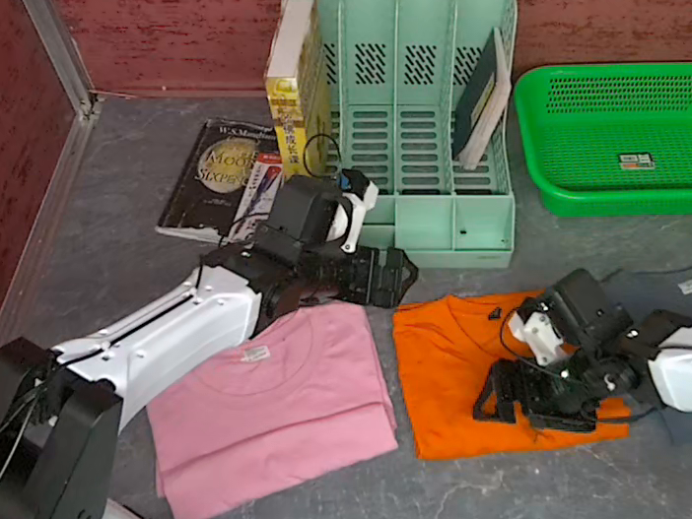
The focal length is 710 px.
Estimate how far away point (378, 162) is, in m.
1.149
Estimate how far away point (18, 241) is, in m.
1.075
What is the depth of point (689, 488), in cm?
83.6
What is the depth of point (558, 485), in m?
0.838
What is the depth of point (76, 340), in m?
0.496
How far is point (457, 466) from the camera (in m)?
0.847
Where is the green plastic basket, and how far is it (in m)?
(595, 141), 1.171 m
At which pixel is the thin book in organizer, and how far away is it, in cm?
(483, 106), 103.1 cm
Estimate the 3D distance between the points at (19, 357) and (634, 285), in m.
0.779
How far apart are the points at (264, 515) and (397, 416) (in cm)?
18.8
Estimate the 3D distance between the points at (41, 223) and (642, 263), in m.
0.920
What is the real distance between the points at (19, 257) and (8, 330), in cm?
12.4
